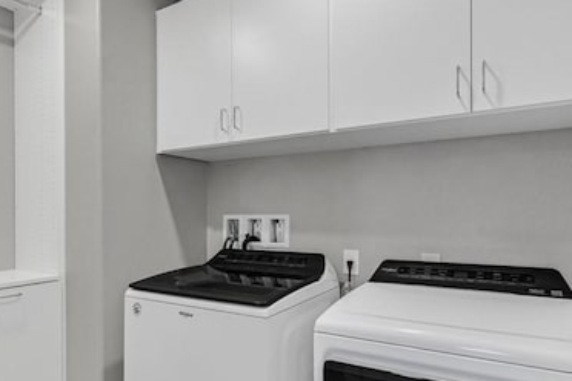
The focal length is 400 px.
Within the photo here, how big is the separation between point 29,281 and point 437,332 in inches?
67.7

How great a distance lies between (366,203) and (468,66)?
0.77 m

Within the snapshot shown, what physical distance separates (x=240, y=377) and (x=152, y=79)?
60.7 inches

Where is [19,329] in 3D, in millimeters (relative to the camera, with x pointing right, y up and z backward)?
(-1196, -625, -1701)

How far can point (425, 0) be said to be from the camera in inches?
56.8

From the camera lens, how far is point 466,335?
3.48 ft

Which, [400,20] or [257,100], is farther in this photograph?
[257,100]

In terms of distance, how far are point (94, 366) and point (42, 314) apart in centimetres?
35

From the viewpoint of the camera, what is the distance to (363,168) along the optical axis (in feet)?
6.45

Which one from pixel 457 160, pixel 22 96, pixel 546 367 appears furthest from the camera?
pixel 22 96

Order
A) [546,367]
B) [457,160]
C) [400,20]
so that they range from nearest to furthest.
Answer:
1. [546,367]
2. [400,20]
3. [457,160]

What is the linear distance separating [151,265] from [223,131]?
0.81m

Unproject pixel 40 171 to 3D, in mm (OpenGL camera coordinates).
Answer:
(-1277, 95, -2026)

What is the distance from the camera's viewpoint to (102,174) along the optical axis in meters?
1.81

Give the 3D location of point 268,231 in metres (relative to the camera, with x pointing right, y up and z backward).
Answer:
(-0.10, -0.23, -2.19)

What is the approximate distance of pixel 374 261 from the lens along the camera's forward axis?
191 cm

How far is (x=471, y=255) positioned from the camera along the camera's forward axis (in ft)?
5.63

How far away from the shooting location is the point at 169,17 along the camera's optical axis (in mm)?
2080

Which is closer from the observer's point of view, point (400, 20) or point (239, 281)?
point (400, 20)

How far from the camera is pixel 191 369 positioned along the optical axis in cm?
143

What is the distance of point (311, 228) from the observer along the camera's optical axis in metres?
2.07

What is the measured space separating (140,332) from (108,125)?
3.14ft

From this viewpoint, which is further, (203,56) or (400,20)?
(203,56)
